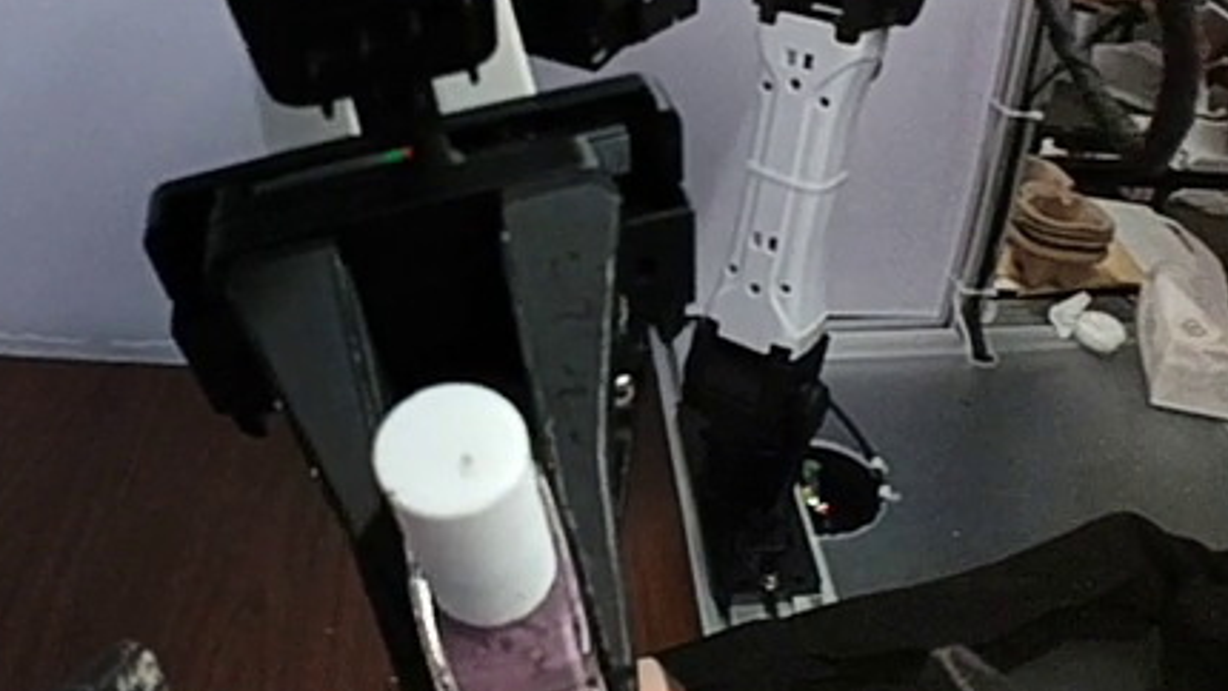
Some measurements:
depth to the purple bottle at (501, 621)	11 centimeters
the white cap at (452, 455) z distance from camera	9 centimeters
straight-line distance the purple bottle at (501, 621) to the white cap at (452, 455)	3 centimeters
